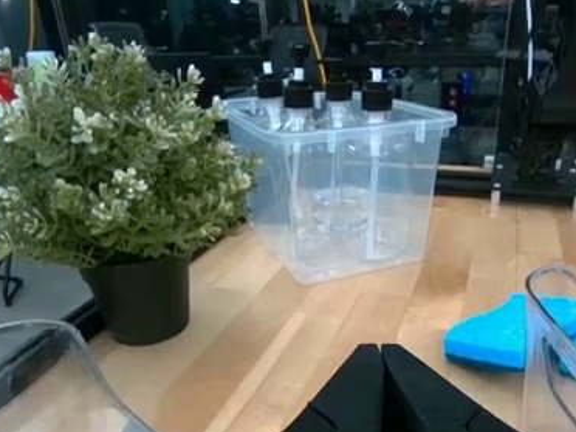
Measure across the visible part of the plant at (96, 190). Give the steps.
Actual span ≈ 15.4 cm
Endpoints: (50, 262), (171, 75)
Apparent span = √((171 − 50)² + (262 − 75)²) = 223 px
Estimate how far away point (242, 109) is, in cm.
55.3
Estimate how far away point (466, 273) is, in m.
0.514
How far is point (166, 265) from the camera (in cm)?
36.9
